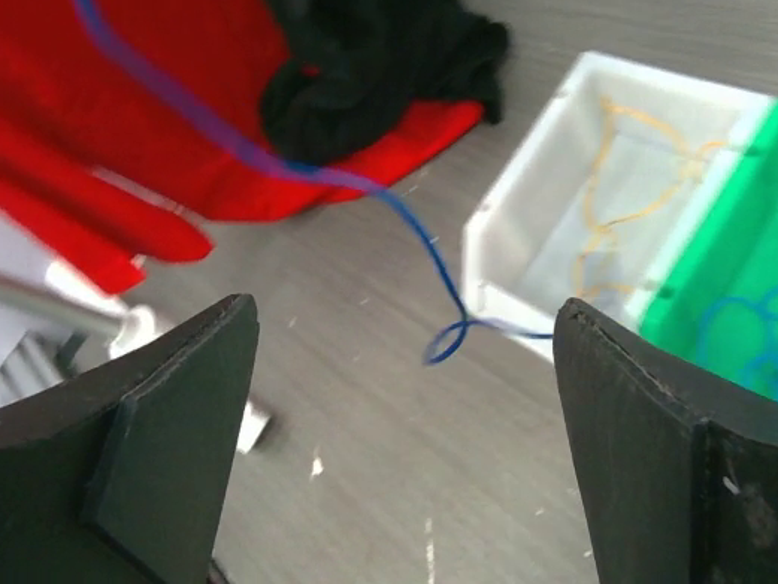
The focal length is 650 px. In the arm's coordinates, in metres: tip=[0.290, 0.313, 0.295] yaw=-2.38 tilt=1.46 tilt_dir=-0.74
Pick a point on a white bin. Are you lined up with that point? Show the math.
White bin: pixel (529, 233)
Where the gripper would land if lowered vertically: (636, 504)
Gap right in the image ≈ -0.034 m
Gap up in the image ≈ 0.170 m
Image right, in the arm's axes = (cos(yaw), sin(yaw)) = (cos(-2.38), sin(-2.38)) = (-0.724, -0.690)
Image up, in the arm's axes = (-sin(yaw), cos(yaw)) = (0.690, -0.724)
Move = gap right · image right + gap up · image up = -0.034 · (-0.724, -0.690) + 0.170 · (0.690, -0.724) = (0.142, -0.100) m
Target = tip + move = (0.290, 0.313) + (0.142, -0.100) = (0.432, 0.213) m
Length of the move = √(0.142² + (-0.100)²) = 0.174 m
Lined up (within 0.02 m)? 0.174 ≥ 0.02, so no
